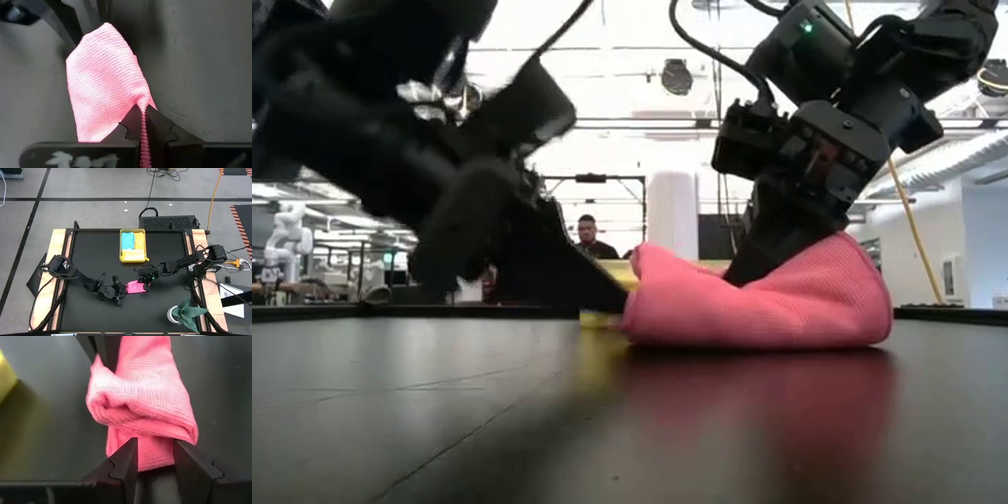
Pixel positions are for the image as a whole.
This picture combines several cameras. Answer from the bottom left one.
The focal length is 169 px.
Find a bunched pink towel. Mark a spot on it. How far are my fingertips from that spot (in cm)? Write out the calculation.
Where the fingertips would meet: at (156, 446), depth ~ 11.0 cm
Bunched pink towel: at (150, 457), depth ~ 11.7 cm
Ahead = object depth - fingertip depth = 11.7 - 11.0 = 0.7 cm
Right of the fingertips ~ -0.4 cm
Down from the fingertips ~ 1.0 cm
Straight-line distance = sqrt(ahead**2 + right**2 + down**2) = sqrt(0.7**2 + (-0.4)**2 + 1.0**2) = 1.3 cm
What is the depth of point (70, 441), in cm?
15.1
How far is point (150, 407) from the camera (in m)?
0.114
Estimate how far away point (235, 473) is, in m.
0.062
